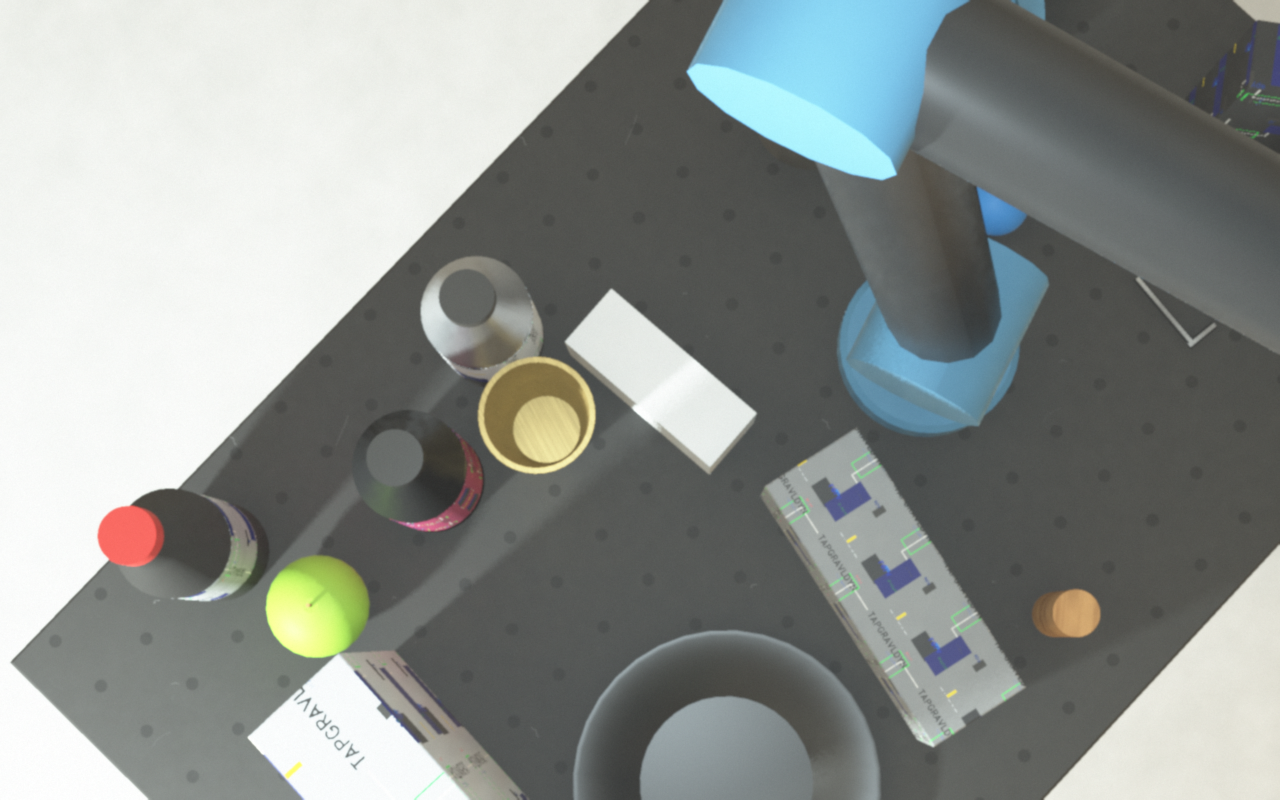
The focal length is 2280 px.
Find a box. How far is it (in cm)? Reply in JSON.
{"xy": [891, 589], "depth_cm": 127.9}
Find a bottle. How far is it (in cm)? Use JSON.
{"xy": [480, 318], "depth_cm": 122.0}
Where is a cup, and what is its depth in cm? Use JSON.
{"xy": [536, 415], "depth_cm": 138.4}
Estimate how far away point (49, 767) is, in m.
2.086
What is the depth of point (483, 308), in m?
1.220
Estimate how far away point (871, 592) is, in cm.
127.9
